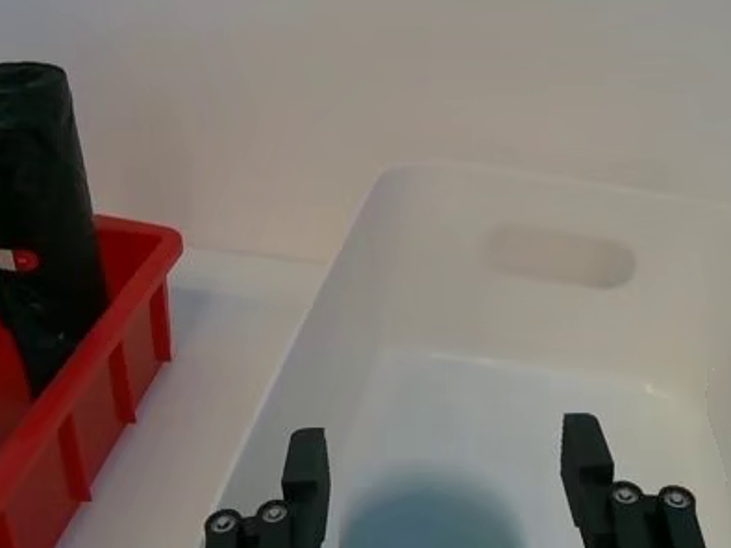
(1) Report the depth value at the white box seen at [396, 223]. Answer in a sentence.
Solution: The image puts the white box seen at [396, 223] at a depth of 14.4 inches.
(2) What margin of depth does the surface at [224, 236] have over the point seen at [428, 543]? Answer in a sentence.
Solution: The front-to-back separation from the point seen at [428, 543] back to the surface at [224, 236] is 7.3 inches.
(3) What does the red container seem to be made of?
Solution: Plastic
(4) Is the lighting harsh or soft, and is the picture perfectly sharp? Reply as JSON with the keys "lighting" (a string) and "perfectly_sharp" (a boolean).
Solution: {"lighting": "soft", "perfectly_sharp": false}
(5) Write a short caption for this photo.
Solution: Gripper over an empty white bin
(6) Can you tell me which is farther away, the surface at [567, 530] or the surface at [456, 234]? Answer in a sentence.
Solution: Of the surface at [567, 530] and the surface at [456, 234], the more distant from the viewpoint is the surface at [456, 234].
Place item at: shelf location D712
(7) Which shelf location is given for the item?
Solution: D712
